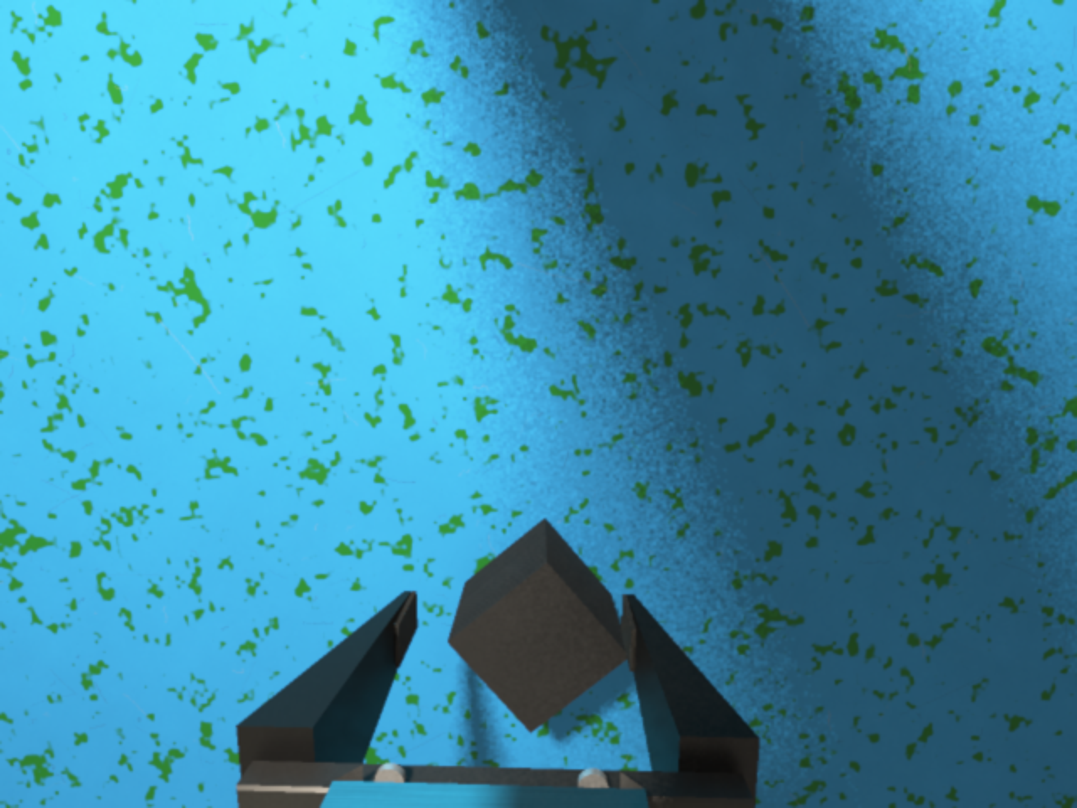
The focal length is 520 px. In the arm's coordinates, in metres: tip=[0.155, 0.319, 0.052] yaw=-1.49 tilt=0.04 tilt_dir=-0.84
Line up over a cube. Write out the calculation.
Cube: at (537, 627)
Going straight down, the gripper lands at: (519, 597)
Offset right in the picture ≈ 0.006 m
Offset up in the picture ≈ -0.010 m
Picture right, in the arm's axes = (cos(yaw), sin(yaw)) = (cos(-1.49), sin(-1.49)) = (0.081, -0.997)
Picture up, in the arm's axes = (-sin(yaw), cos(yaw)) = (0.997, 0.081)
Move = offset right · picture right + offset up · picture up = 0.006 · (0.081, -0.997) + (-0.010) · (0.997, 0.081) = (-0.009, -0.007) m
New position = tip + move = (0.155, 0.319) + (-0.009, -0.007) = (0.146, 0.312) m
Distance to move = √((-0.009)² + (-0.007)²) = 0.011 m
Lined up before the move (within 0.02 m)? 0.011 < 0.02, so yes
